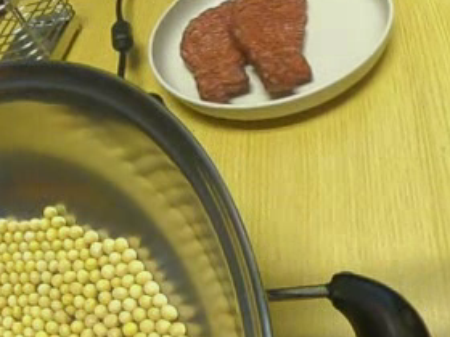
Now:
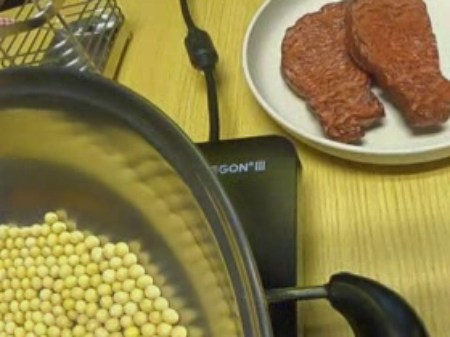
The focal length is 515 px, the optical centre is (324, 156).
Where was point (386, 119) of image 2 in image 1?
[251, 87]
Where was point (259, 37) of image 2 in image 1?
[167, 26]
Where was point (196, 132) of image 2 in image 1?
hidden
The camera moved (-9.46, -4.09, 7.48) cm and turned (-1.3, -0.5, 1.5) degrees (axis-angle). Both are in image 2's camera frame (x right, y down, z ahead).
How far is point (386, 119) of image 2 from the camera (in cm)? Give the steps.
Match in image 1: (251, 87)
Lens distortion: too large to triangulate
Estimated depth ≈ 32.6 cm
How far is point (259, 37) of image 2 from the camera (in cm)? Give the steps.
Match in image 1: (167, 26)
Lens distortion: too large to triangulate
Estimated depth ≈ 35.6 cm
